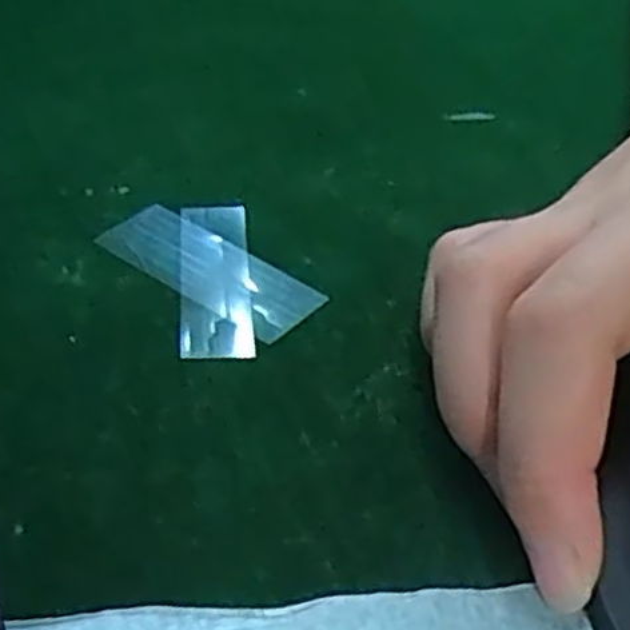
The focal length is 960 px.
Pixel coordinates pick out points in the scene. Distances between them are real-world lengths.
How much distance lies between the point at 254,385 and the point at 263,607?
0.054 m

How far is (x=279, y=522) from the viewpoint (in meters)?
0.170

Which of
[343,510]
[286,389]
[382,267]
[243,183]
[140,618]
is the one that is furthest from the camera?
[243,183]

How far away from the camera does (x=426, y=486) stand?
0.179 metres

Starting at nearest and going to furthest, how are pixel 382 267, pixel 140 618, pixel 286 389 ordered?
pixel 140 618, pixel 286 389, pixel 382 267

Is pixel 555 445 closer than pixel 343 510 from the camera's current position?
Yes

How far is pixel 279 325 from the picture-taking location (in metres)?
0.210

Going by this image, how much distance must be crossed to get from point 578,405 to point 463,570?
0.117 ft

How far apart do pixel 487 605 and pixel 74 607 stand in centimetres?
6.9

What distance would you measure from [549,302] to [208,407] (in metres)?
0.072

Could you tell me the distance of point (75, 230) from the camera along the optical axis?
0.232 m

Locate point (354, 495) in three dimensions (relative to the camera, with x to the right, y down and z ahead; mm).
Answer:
(7, 34, 176)

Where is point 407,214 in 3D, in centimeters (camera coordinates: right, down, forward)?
(2.4, -2.6, 24.8)

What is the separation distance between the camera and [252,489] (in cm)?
17.6

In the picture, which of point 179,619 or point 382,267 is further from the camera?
point 382,267

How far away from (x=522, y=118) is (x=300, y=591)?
0.179m

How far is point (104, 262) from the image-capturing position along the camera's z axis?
0.224 metres

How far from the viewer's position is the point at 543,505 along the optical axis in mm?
153

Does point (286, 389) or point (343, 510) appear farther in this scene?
point (286, 389)

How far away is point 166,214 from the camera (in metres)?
0.238

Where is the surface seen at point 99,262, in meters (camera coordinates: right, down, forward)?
(-0.050, -0.012, 0.224)

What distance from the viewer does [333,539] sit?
168 mm
